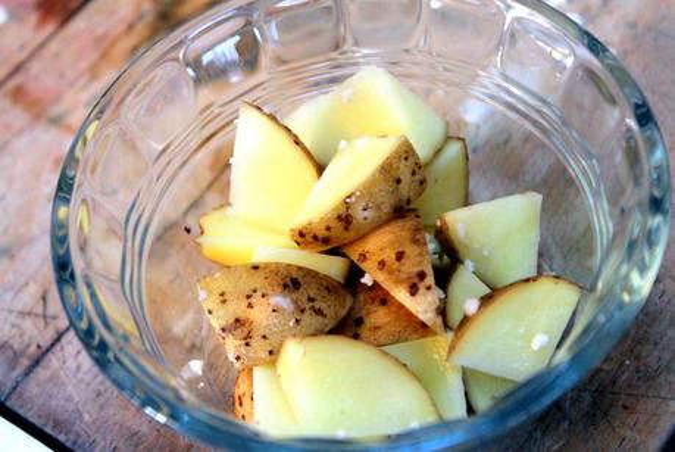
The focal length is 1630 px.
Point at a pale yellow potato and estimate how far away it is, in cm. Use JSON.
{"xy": [366, 115], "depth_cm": 49.4}
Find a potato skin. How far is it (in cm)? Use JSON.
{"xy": [269, 308], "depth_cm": 45.0}
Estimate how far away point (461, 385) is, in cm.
45.3
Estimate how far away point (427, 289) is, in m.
0.445
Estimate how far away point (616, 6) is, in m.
0.557
